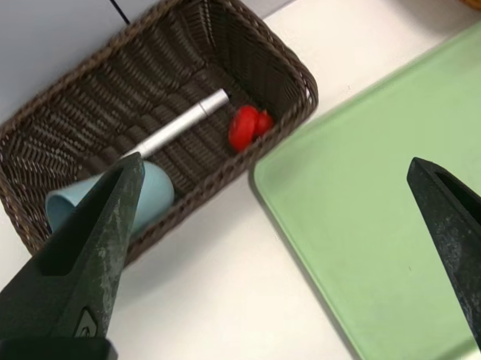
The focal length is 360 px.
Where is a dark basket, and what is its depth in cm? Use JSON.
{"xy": [199, 47], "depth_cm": 42.7}
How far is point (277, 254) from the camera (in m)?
0.384
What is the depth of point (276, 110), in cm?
40.1
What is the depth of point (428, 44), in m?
0.419
